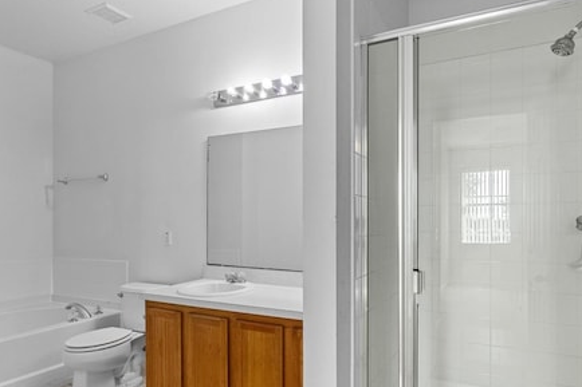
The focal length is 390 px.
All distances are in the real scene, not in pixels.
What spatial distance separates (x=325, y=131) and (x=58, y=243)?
11.6ft

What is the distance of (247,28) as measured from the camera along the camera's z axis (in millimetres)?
2886

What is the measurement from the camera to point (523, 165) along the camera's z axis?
4.35 ft

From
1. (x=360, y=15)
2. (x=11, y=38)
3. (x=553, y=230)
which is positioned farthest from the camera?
(x=11, y=38)

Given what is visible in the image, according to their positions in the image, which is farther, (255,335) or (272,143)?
(272,143)

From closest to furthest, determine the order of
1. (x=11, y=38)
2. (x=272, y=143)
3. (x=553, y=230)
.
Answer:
1. (x=553, y=230)
2. (x=272, y=143)
3. (x=11, y=38)

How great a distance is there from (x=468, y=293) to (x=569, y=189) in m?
0.51

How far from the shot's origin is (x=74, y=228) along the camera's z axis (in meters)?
3.78

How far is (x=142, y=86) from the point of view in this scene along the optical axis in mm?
3389

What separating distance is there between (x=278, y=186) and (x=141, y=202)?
1344 mm

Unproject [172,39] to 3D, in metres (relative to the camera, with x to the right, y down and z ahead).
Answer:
(-0.93, -1.21, 3.25)

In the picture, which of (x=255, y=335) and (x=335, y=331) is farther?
(x=255, y=335)

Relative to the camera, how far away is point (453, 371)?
4.80ft

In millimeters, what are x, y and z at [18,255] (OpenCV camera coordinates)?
(-2471, 576, 3690)

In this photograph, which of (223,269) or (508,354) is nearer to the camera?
(508,354)

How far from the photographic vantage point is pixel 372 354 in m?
1.41

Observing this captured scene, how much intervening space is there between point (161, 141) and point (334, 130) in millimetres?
2236

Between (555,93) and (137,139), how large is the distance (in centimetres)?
301

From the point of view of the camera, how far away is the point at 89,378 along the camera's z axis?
2.59m

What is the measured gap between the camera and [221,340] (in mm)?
2078

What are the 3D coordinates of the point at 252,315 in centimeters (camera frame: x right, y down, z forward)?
(-19, 64, 200)

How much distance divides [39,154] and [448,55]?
12.7 ft

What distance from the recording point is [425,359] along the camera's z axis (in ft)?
4.76
